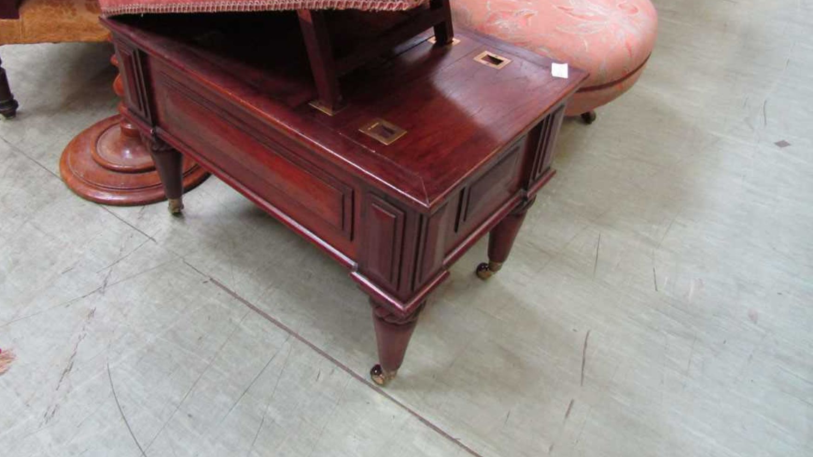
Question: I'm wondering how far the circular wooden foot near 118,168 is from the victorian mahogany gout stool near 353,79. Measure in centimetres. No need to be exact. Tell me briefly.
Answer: That's roughly 61 centimeters.

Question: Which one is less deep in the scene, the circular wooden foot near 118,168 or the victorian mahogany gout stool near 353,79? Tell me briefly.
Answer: The victorian mahogany gout stool is closer.

